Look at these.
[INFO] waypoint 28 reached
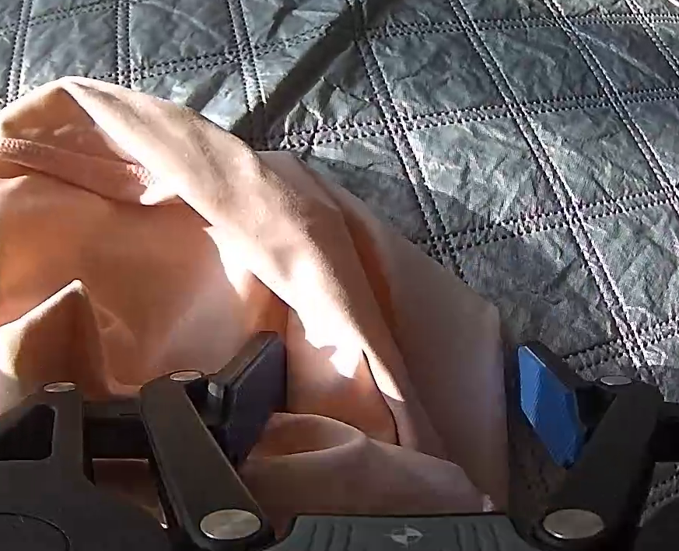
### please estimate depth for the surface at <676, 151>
8.2 in

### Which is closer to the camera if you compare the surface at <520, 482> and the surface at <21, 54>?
The surface at <520, 482>

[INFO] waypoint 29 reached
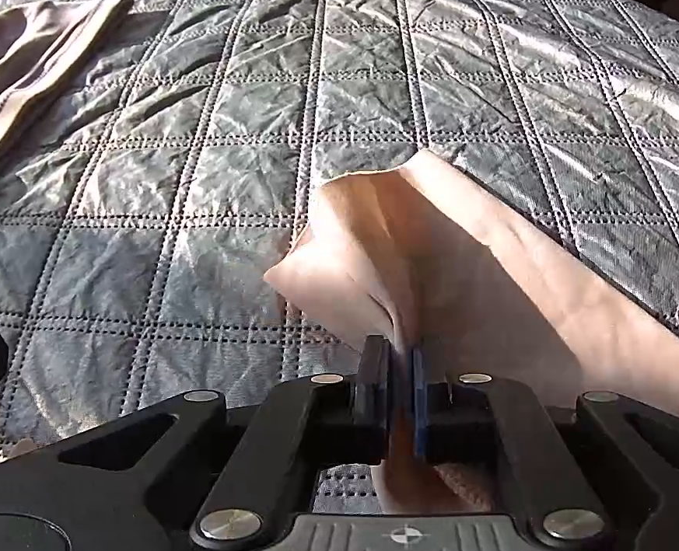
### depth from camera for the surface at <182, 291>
7.8 in

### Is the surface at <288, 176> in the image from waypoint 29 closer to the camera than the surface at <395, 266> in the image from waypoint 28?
No

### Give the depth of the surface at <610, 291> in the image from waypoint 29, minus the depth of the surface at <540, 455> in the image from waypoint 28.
1.0 in

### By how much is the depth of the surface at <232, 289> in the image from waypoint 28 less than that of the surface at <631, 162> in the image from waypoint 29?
3.2 in

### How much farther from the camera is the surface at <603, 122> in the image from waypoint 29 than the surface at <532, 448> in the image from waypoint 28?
4.2 in

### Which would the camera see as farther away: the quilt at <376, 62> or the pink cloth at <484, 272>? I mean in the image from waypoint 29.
The quilt

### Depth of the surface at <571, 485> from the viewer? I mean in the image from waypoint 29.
2.5 in

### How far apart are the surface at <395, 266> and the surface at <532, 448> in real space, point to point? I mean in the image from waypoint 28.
2.3 in

